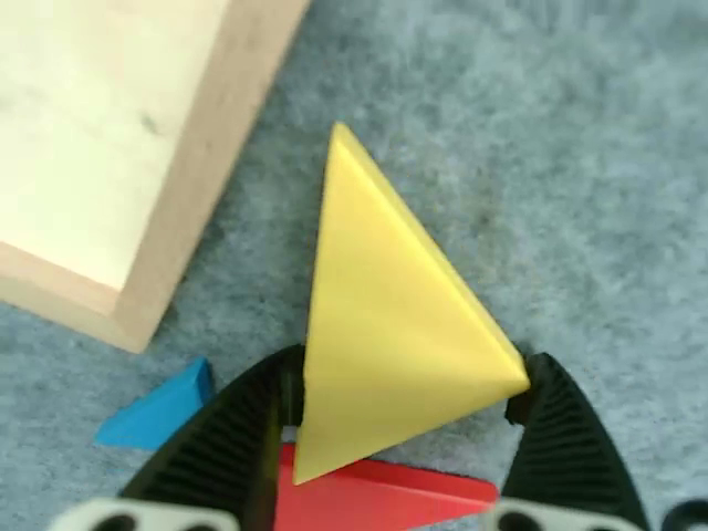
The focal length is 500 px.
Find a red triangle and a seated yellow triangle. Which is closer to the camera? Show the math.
Red triangle: at (370, 495), depth ≈ 14.9 cm
Seated yellow triangle: at (406, 354), depth ≈ 10.2 cm
Comparison: 10.2 < 14.9
Closer: seated yellow triangle
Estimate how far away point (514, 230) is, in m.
0.099
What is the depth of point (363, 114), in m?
0.087
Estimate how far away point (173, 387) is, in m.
0.129
